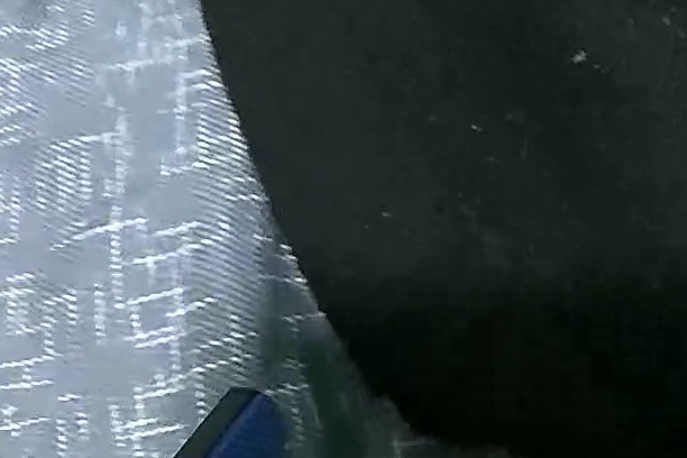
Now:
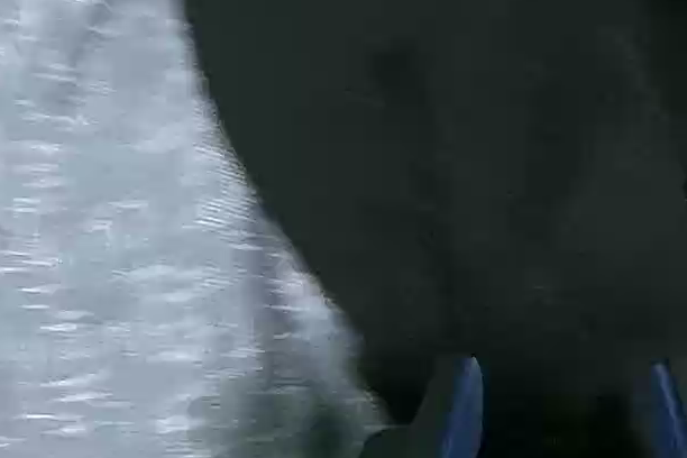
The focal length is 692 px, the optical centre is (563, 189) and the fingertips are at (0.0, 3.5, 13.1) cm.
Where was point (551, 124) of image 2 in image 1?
[668, 46]
